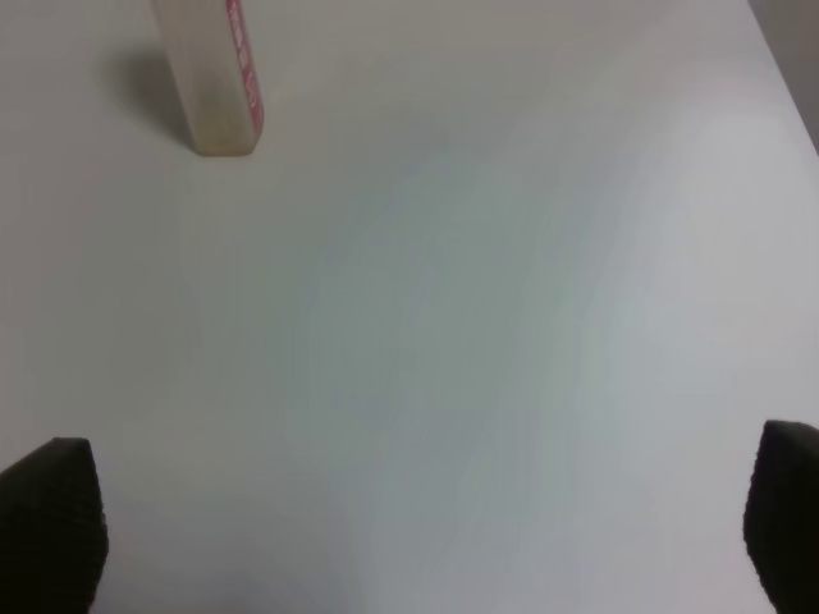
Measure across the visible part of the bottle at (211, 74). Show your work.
Real span ~ 4.9 cm
Endpoints: (176, 82), (253, 65)
Span in pixels = sqrt((253 - 176)**2 + (82 - 65)**2) = 79 px
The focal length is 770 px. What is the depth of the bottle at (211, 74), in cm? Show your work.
Distance = focal length * real span / span in pixels = 770 * 4.9 / 79 = 47.8 cm
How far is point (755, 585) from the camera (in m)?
0.33
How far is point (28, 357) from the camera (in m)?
0.40
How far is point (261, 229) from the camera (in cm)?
45.6
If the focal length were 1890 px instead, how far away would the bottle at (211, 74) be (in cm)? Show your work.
Distance = focal length * real span / span in pixels = 1890 * 4.9 / 79 = 117.2 cm
